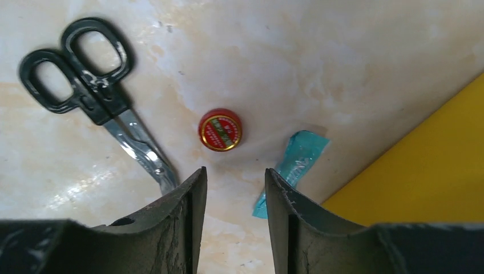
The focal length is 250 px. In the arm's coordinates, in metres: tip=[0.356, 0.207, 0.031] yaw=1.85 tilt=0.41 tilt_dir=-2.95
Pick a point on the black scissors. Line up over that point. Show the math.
Black scissors: at (100, 98)
Going straight down, the gripper lands at: (235, 161)
Error right in the image ~ -0.075 m
Error up in the image ~ 0.043 m
Image right, in the arm's axes = (cos(yaw), sin(yaw)) = (cos(1.85), sin(1.85)) = (-0.276, 0.961)
Image up, in the arm's axes = (-sin(yaw), cos(yaw)) = (-0.961, -0.276)
Move = error right * image right + error up * image up = -0.075 * (-0.276, 0.961) + 0.043 * (-0.961, -0.276) = (-0.021, -0.084) m
Target = tip + move = (0.356, 0.207) + (-0.021, -0.084) = (0.335, 0.123) m
Length of the move = sqrt((-0.021)**2 + (-0.084)**2) = 0.087 m
Lined up to begin with (within 0.02 m)? 0.087 >= 0.02, so no
